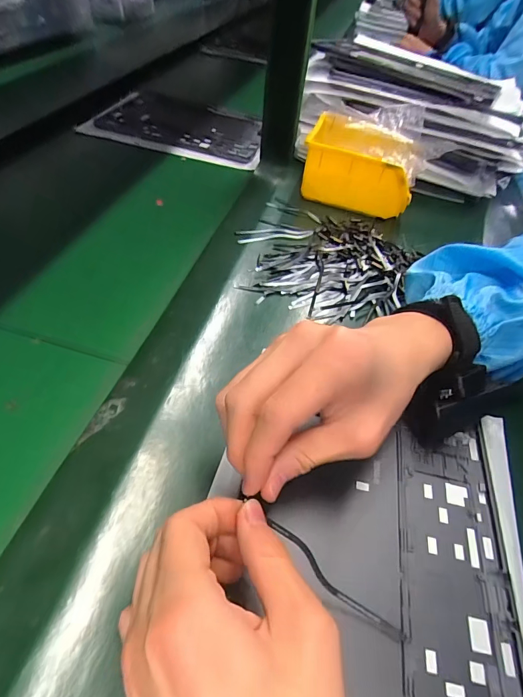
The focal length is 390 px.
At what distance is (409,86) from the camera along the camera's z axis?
0.49 meters

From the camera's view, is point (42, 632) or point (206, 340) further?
point (206, 340)

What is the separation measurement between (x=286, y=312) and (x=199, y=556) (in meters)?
0.25

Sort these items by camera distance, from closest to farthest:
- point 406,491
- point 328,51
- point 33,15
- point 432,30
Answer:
1. point 406,491
2. point 328,51
3. point 33,15
4. point 432,30

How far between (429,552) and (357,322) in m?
0.20

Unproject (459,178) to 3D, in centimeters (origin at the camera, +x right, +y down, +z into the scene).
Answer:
(26.4, -22.5, 51.8)

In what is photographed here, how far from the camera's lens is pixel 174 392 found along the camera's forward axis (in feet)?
0.95

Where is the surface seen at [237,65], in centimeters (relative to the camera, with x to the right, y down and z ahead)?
(-5.6, -67.0, 92.3)

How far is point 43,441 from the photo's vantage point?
26.7 centimetres

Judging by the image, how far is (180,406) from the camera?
11.19 inches

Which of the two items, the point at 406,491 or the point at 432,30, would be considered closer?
the point at 406,491

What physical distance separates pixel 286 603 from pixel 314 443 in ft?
0.24

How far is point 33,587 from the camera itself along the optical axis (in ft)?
0.66

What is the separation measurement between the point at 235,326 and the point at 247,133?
437 millimetres

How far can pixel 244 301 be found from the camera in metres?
0.37

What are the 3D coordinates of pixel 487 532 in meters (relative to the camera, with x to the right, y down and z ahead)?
(0.146, 0.119, 0.251)

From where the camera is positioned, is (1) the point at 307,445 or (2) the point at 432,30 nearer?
(1) the point at 307,445

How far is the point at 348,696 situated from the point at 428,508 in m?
0.12

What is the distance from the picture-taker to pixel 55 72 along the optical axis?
817 mm

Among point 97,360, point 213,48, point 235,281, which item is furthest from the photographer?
point 213,48

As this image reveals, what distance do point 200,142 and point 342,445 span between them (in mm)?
538

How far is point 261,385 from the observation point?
0.20 metres

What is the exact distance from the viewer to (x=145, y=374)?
297mm
